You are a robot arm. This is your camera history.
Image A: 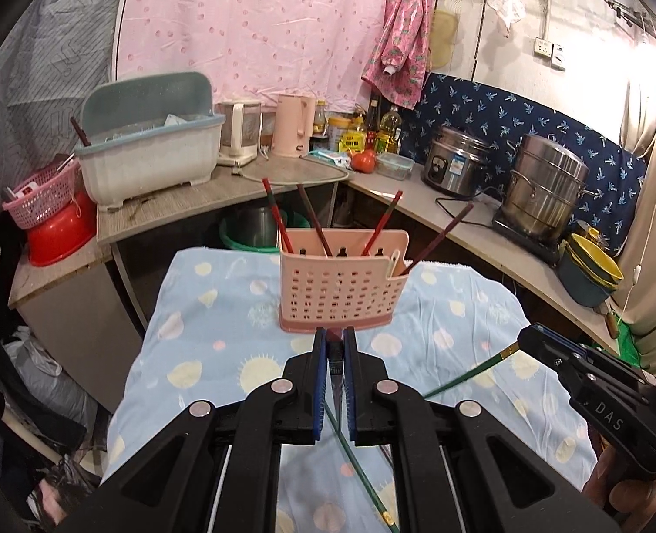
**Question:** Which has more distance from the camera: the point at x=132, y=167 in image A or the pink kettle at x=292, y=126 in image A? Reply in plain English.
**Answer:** Of the pink kettle at x=292, y=126 in image A and the point at x=132, y=167 in image A, the camera is farther from the pink kettle at x=292, y=126 in image A.

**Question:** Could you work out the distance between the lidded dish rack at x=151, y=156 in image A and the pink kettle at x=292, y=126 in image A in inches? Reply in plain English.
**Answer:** distance from the lidded dish rack at x=151, y=156 in image A to the pink kettle at x=292, y=126 in image A is roughly 21 inches

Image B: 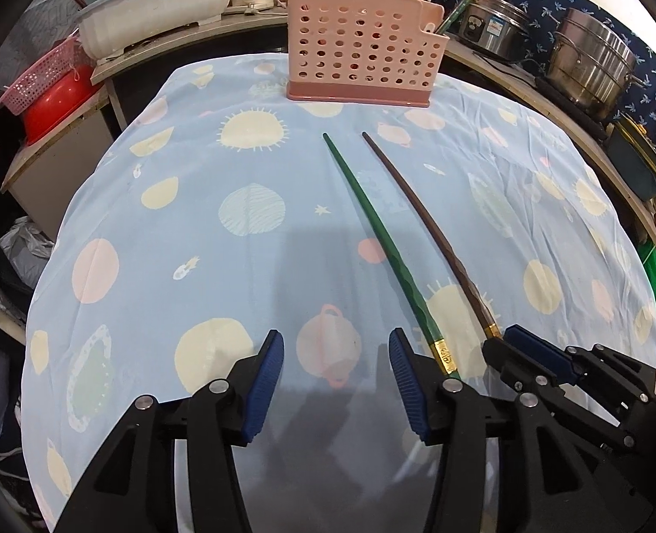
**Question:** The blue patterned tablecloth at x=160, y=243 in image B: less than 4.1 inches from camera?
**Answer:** No

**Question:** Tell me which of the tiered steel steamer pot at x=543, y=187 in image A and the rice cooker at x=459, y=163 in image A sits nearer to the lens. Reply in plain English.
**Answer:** Of the tiered steel steamer pot at x=543, y=187 in image A and the rice cooker at x=459, y=163 in image A, the one in front from the camera's view is the tiered steel steamer pot.

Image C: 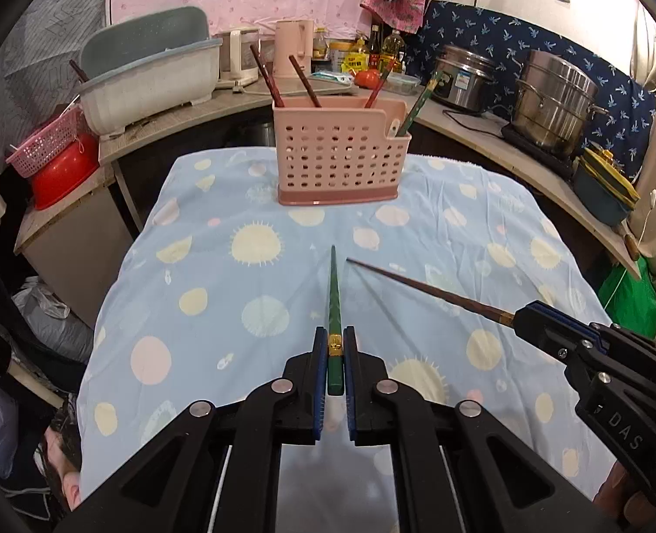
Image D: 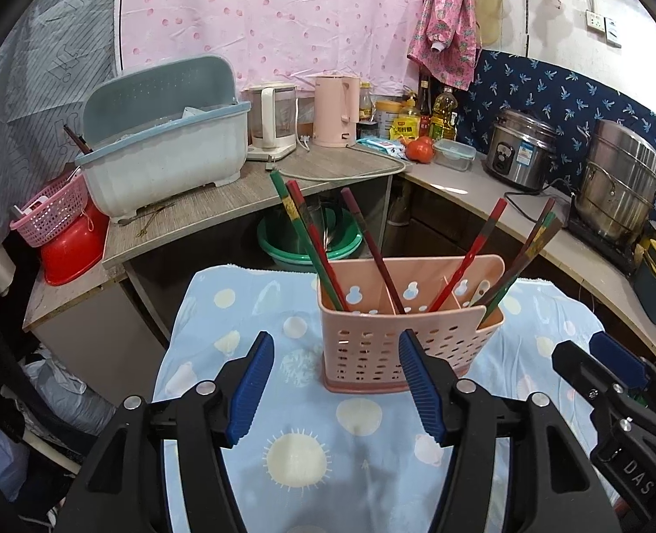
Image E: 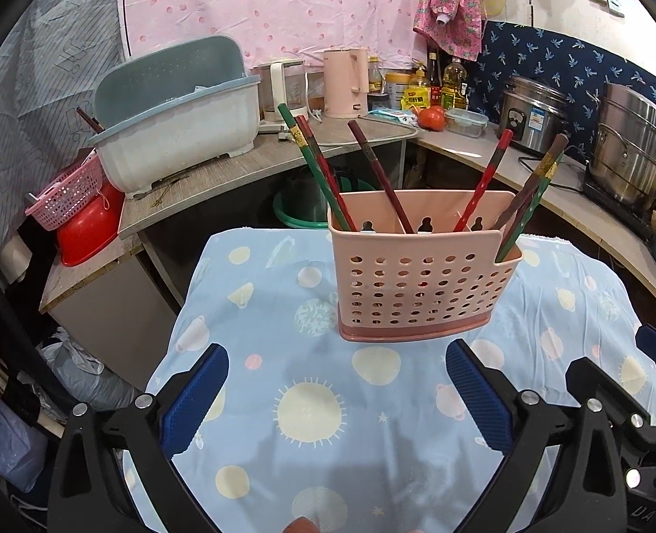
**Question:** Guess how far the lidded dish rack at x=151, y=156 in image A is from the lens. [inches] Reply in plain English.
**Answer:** From the lens, the lidded dish rack at x=151, y=156 in image A is about 19 inches away.

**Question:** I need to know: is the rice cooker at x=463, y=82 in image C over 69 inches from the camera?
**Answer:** No

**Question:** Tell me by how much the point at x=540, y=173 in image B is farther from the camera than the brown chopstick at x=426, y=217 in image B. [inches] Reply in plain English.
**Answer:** Measured from the camera, the point at x=540, y=173 in image B sits behind the brown chopstick at x=426, y=217 in image B by 2 inches.

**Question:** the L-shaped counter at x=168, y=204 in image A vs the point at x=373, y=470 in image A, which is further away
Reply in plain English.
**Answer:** Between the L-shaped counter at x=168, y=204 in image A and the point at x=373, y=470 in image A, the greater distance from the camera belongs to the L-shaped counter at x=168, y=204 in image A.

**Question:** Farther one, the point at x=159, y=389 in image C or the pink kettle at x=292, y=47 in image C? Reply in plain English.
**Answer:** Between the point at x=159, y=389 in image C and the pink kettle at x=292, y=47 in image C, the more distant from the lens is the pink kettle at x=292, y=47 in image C.

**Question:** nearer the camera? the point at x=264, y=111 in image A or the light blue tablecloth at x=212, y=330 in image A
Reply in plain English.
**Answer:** Comparing how far the point at x=264, y=111 in image A and the light blue tablecloth at x=212, y=330 in image A are from the camera, the nearer is the light blue tablecloth at x=212, y=330 in image A.

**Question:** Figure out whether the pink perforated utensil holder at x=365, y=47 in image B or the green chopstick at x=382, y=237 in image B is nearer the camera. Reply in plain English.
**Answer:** Between the green chopstick at x=382, y=237 in image B and the pink perforated utensil holder at x=365, y=47 in image B, the lens is nearest to the green chopstick.

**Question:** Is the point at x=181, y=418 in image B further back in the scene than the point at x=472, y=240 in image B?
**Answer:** No

